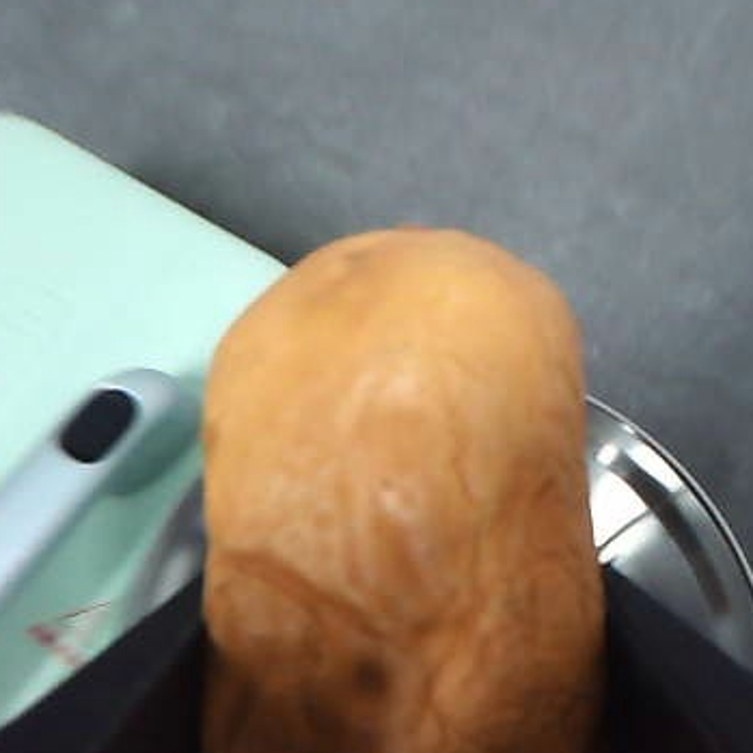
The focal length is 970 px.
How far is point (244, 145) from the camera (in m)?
0.462
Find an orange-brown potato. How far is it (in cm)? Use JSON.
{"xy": [402, 587], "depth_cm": 9.0}
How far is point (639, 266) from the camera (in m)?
0.440
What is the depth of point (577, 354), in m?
0.120
